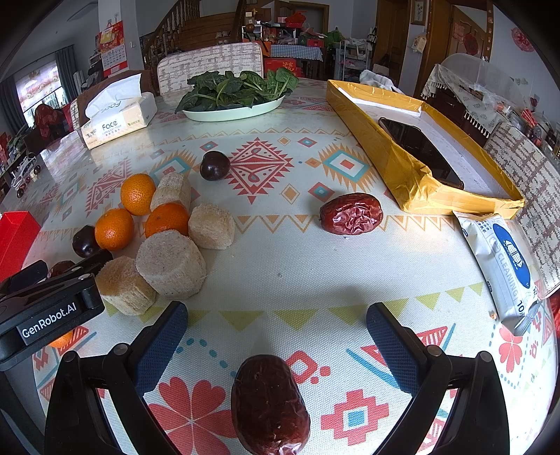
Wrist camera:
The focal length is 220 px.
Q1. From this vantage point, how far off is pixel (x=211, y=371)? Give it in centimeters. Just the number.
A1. 9.4

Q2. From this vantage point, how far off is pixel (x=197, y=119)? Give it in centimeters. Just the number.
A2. 26.8

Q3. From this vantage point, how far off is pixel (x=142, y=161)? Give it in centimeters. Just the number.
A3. 21.6

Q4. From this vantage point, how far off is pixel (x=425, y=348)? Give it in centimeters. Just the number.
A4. 6.2

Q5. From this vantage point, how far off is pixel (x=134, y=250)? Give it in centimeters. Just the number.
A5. 13.9

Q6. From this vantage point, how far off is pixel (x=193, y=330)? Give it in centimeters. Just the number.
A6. 10.7

